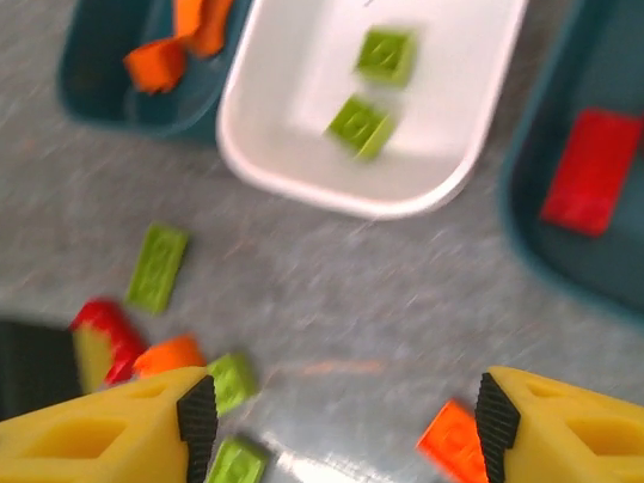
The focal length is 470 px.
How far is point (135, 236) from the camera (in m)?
0.384
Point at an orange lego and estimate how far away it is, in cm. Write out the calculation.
Location: (179, 353)
Opposite edges: (135, 362), (198, 350)
Size in the image = √((198 - 135)² + (362 - 350)²) = 64 px
Physical size ≈ 4.3 cm
Depth = focal length · physical size / size in the image = 470 · 4.3 / 64 = 31.6 cm
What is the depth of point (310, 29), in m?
0.343
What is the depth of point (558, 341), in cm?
26.1
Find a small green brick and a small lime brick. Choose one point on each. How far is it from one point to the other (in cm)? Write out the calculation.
Small green brick: pixel (151, 288), depth ≈ 35.8 cm
Small lime brick: pixel (386, 57), depth ≈ 31.0 cm
Offset across the image ≈ 23.9 cm
Depth offset = 35.8 - 31.0 = 4.8 cm
Total distance = √(offset across the image² + depth offset²) = √(23.9² + 4.8²) = 24.4 cm
